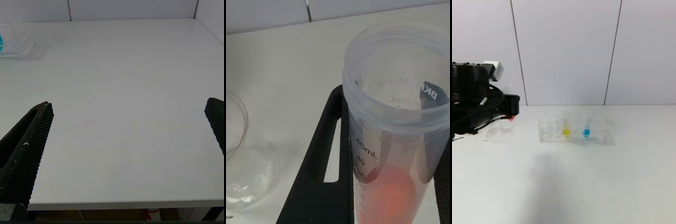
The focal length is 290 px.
Question: When you look at this photo, can you tell me which of the two, the spot at pixel (393, 114) or the spot at pixel (295, 95), is positioned farther away from the camera that took it?
Answer: spot at pixel (295, 95)

Question: What's the depth to the spot at pixel (226, 4) (centimetres)? Just the number.
Answer: 38.5

Question: Find the distance between the spot at pixel (226, 4) and the spot at pixel (247, 127). Report lengths in centimetres. Just the number.
Answer: 16.5

